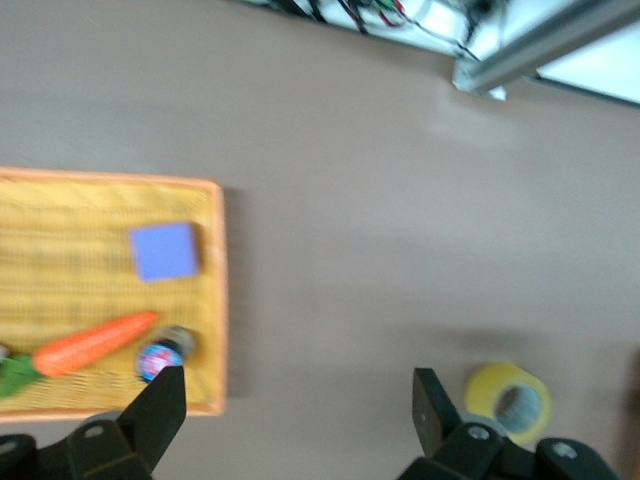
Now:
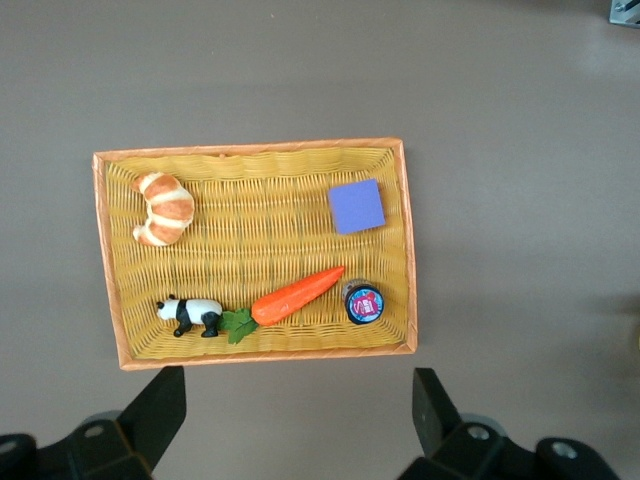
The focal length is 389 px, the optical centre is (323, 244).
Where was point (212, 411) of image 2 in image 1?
out of view
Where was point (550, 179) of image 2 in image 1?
[387, 234]
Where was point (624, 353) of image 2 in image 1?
hidden
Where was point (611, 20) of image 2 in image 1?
[454, 86]
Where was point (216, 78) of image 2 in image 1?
[13, 81]
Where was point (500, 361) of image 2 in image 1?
[324, 417]
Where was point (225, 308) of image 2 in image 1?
[10, 352]
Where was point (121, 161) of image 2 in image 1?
out of view
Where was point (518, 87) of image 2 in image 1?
[362, 138]
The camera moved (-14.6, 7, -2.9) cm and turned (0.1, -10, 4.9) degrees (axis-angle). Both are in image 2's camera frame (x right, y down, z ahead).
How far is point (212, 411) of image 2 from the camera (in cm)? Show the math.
Same point in image 1: out of view, so can't triangulate
Depth ≈ 57.0 cm
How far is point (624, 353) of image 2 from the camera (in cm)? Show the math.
Same point in image 1: hidden, so can't triangulate
Depth ≈ 58.2 cm
